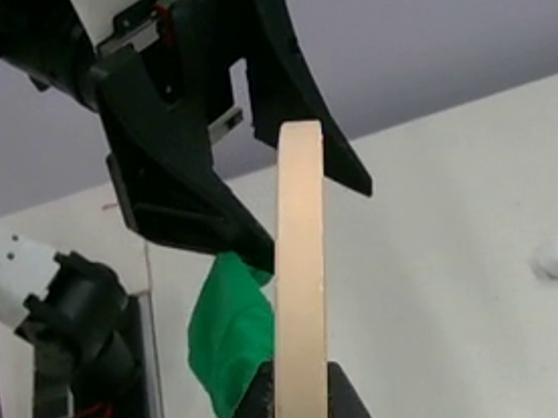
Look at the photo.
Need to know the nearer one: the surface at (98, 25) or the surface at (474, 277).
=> the surface at (98, 25)
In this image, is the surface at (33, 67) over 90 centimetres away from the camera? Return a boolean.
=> false
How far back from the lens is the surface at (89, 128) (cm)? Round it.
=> 92 centimetres
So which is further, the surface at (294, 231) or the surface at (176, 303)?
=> the surface at (176, 303)
